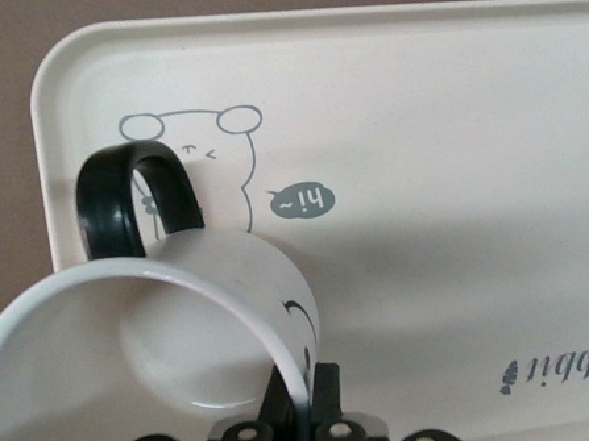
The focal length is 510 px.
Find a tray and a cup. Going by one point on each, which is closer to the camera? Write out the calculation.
Tray: pixel (490, 182), depth ≈ 23.5 cm
Cup: pixel (137, 341), depth ≈ 20.1 cm
Compare the depths: 20.1 < 23.5
Answer: cup
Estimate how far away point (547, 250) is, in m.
0.241
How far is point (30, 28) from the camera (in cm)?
20.6
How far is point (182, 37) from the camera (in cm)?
21.3
